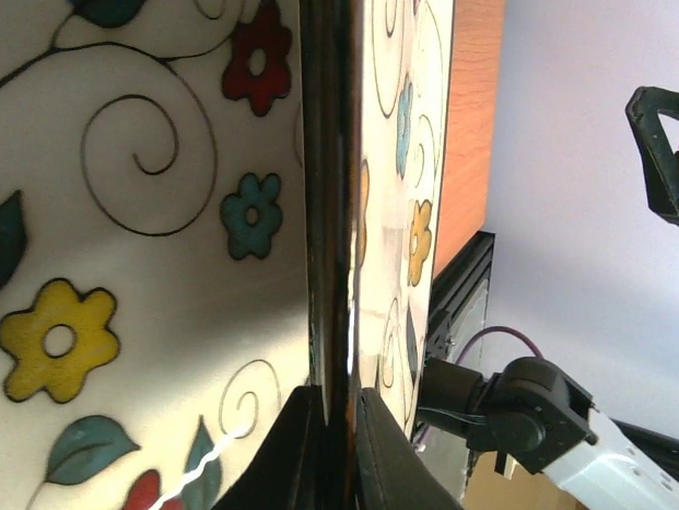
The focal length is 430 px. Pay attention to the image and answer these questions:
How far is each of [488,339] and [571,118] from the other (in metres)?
0.362

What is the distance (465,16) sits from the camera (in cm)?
39.0

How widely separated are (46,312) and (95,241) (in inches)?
0.87

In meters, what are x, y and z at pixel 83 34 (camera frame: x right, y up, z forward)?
(-0.063, 0.054, 0.103)

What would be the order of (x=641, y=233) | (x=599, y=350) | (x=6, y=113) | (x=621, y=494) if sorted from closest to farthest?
1. (x=6, y=113)
2. (x=621, y=494)
3. (x=641, y=233)
4. (x=599, y=350)

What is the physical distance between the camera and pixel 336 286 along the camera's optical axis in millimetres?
64

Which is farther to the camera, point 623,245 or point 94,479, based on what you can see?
point 623,245

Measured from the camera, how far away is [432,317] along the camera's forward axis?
0.475m

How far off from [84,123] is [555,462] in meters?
0.383

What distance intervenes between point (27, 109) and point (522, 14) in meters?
0.582

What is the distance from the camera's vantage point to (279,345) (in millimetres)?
199

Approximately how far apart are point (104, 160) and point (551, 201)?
59.5cm

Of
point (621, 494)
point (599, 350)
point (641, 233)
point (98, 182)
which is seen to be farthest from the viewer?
point (599, 350)

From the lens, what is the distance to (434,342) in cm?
46.5

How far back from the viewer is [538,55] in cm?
53.2

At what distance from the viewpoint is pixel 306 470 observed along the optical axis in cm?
6.0

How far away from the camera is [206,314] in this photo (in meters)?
0.158

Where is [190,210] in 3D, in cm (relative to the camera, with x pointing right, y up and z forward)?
(-5.0, 1.5, 14.4)

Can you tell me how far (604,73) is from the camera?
19.98 inches

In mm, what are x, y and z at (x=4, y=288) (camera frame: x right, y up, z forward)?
(-79, -8, 99)

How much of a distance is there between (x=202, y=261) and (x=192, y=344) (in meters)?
0.031

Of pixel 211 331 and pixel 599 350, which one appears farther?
pixel 599 350
